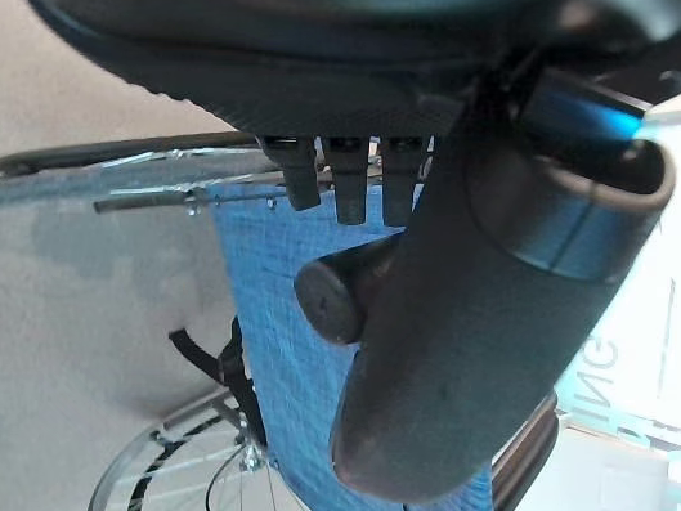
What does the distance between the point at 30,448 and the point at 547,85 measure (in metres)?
0.916

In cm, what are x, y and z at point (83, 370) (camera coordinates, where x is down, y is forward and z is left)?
(20.6, 75.3, 45.6)

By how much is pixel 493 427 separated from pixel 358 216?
0.421 ft

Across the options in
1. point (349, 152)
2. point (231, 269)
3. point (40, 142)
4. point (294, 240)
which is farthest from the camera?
point (40, 142)

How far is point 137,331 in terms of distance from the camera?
812 mm

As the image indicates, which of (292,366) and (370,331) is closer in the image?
(370,331)

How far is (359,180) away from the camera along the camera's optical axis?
5.98 inches

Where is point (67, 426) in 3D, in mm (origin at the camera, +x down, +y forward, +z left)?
(302, 738, 476)

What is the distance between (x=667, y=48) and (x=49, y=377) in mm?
890

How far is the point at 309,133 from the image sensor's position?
2.90 inches

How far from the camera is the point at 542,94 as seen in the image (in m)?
0.045

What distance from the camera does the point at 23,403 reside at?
69.6 centimetres

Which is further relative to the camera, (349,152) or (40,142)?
(40,142)

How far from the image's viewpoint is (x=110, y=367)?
30.74 inches

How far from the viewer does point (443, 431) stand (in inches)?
2.50

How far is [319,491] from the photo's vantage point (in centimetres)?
49.7

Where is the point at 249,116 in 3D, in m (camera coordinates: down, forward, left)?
(-0.023, 0.067, 0.015)

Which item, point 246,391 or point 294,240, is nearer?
point 294,240

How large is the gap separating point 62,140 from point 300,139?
0.772m

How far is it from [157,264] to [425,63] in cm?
86.9

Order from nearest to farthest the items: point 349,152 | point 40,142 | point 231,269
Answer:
point 349,152
point 231,269
point 40,142

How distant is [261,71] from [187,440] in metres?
0.923

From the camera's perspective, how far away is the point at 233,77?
5.4 cm
